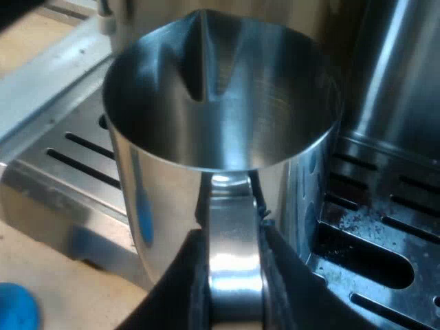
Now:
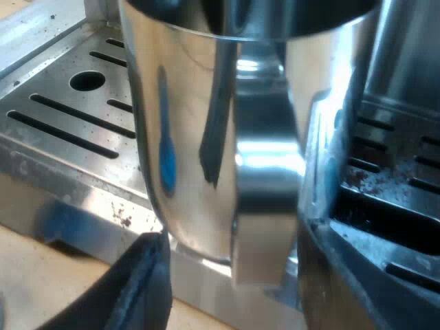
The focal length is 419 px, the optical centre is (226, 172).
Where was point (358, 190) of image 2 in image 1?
[337, 227]
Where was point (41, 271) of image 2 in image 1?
[73, 282]
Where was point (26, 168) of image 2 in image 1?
[62, 202]
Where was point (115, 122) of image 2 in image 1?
hidden
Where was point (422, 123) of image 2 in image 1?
[402, 163]
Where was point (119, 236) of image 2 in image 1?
[135, 261]
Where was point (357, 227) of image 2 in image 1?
[332, 261]
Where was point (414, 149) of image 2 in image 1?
[391, 188]
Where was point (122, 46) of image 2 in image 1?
hidden
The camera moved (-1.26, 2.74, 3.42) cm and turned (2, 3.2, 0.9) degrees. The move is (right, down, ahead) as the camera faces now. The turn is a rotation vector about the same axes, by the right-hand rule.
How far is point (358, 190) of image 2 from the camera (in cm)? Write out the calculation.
Match in image 1: (337, 227)
Lens distortion: small
With the camera's turn undone = (337, 227) rotated by (-2, -3.2, -0.9) degrees = (314, 240)
Disparity in y = 240 − 190 = 50 px
Pixels from centre = 240 − 172 = 68 px
Depth = (focal length × move down − pixels from centre × move ahead) ÷ disparity = (419 × 2.74 − 68 × 3.42) ÷ 50 = (1148.06 − 232.56) ÷ 50 = 915.5 ÷ 50 = 18.3 cm
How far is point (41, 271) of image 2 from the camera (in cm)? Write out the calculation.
Match in image 1: (73, 282)
Lens distortion: small
With the camera's turn undone = (73, 282) rotated by (-2, -3.2, -0.9) degrees = (46, 303)
Disparity in y = 303 − 271 = 32 px
Pixels from centre = 303 − 172 = 131 px
Depth = (focal length × move down − pixels from centre × move ahead) ÷ disparity = (419 × 2.74 − 131 × 3.42) ÷ 32 = (1148.06 − 448.02) ÷ 32 = 700.04 ÷ 32 = 21.9 cm
